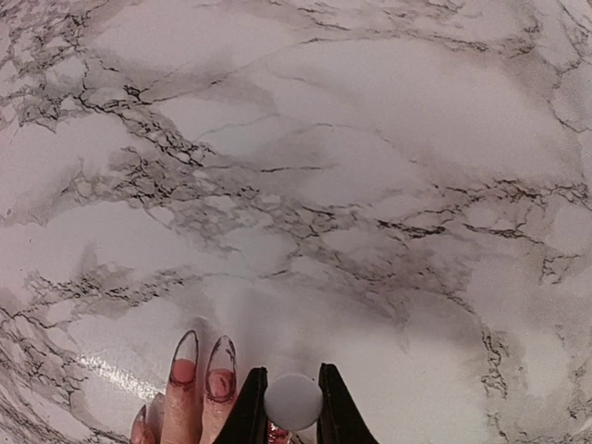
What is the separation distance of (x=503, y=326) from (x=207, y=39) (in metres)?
0.207

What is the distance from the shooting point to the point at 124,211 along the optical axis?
0.146 meters

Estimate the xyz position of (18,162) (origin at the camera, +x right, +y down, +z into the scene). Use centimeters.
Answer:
(-18.3, -3.9, 16.0)

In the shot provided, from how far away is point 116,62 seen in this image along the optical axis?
15.4 centimetres

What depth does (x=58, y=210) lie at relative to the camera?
15.2cm

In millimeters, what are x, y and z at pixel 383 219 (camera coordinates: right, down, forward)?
(40, 0, 132)

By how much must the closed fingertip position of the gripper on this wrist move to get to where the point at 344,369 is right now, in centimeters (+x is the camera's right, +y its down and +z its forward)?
(2.4, 1.4, 3.6)

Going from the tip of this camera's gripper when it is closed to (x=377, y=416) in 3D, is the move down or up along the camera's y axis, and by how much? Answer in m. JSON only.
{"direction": "down", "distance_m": 0.040}

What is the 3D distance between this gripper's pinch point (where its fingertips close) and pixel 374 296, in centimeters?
5.5

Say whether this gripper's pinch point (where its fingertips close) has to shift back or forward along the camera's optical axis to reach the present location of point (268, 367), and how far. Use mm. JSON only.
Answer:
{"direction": "forward", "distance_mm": 40}

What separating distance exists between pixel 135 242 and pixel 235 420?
10.9 centimetres

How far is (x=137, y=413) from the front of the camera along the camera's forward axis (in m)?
0.139

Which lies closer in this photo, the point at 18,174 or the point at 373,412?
the point at 373,412

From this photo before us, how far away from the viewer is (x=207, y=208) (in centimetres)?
14.1

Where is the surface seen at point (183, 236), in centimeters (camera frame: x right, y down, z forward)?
(-4.8, 0.8, 14.1)

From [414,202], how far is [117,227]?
0.468 feet

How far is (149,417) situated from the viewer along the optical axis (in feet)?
0.445

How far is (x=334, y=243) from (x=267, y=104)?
2.74 inches

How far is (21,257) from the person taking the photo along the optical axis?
0.155 meters

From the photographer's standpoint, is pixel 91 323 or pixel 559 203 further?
pixel 91 323

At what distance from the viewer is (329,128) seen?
137 mm

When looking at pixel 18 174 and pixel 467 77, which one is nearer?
pixel 467 77

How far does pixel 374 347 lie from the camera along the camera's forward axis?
12.9cm

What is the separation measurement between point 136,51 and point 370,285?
176mm
